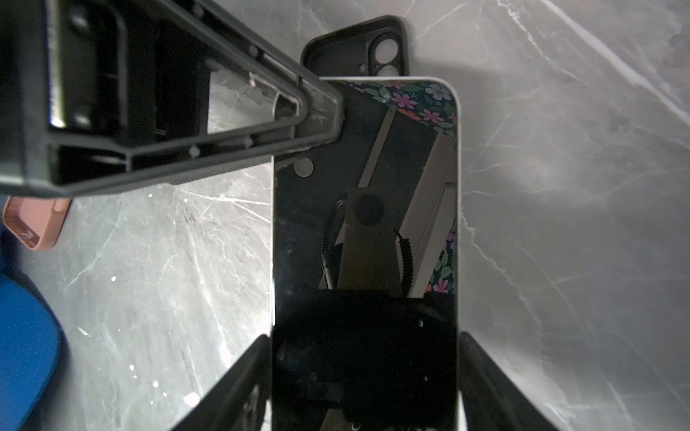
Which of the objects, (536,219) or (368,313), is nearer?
(368,313)

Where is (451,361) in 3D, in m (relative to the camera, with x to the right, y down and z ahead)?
(0.032, 0.050, 0.084)

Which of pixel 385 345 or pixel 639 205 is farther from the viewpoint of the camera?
pixel 639 205

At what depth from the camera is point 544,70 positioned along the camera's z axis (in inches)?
5.32

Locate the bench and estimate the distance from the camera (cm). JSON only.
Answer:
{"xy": [559, 223], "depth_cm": 12.5}

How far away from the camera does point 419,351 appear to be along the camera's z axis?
0.08 meters

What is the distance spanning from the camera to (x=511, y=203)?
0.13 metres

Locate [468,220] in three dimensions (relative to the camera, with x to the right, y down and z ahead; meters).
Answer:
(0.061, 0.006, 0.137)

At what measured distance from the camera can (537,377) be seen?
12.0 centimetres

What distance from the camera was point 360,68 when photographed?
0.542ft

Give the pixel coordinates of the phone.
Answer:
[366, 209]

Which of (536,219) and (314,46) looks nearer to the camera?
(536,219)

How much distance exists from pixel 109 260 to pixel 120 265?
0.01 metres

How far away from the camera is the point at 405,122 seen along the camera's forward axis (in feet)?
0.30

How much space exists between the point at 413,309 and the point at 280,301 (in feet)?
0.16

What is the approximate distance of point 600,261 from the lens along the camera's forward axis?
119 millimetres

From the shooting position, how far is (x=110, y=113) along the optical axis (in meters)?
0.06

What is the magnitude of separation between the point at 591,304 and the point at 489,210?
6.2 centimetres

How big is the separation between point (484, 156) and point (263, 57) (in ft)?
0.39
